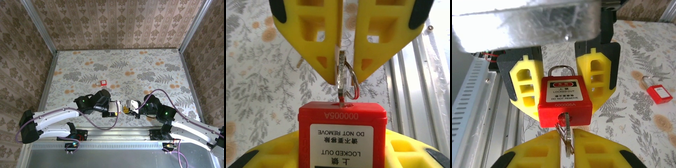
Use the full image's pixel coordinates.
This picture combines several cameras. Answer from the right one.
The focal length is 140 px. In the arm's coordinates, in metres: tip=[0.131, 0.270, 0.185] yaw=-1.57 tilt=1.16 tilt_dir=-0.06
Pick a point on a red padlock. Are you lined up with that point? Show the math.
Red padlock: pixel (566, 101)
Going straight down, the gripper lands at: (566, 135)
Gap right in the picture: about -0.002 m
Gap up in the picture: about 0.020 m
Picture right, in the arm's axes = (cos(yaw), sin(yaw)) = (cos(-1.57), sin(-1.57)) = (0.001, -1.000)
Picture up, in the arm's axes = (-sin(yaw), cos(yaw)) = (1.000, 0.001)
Move = gap right * picture right + gap up * picture up = -0.002 * (0.001, -1.000) + 0.020 * (1.000, 0.001) = (0.020, 0.002) m
New position = tip + move = (0.131, 0.270) + (0.020, 0.002) = (0.151, 0.272) m
Distance to move = sqrt(0.020^2 + 0.002^2) = 0.02010 m
Lined up (within 0.02 m)? 0.02010 >= 0.02, so no
